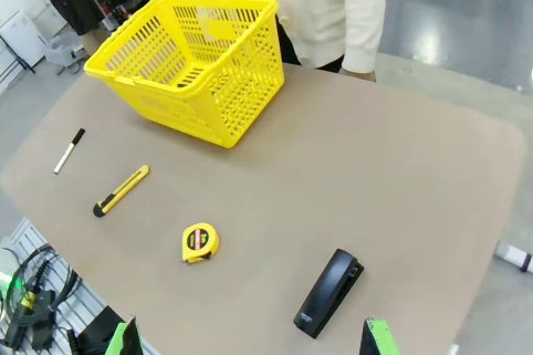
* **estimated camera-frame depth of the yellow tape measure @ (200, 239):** 63.2 centimeters
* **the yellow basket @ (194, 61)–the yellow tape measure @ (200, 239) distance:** 48.5 centimeters
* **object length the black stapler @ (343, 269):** 11.1 centimeters
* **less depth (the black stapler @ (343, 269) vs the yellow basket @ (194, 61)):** the black stapler
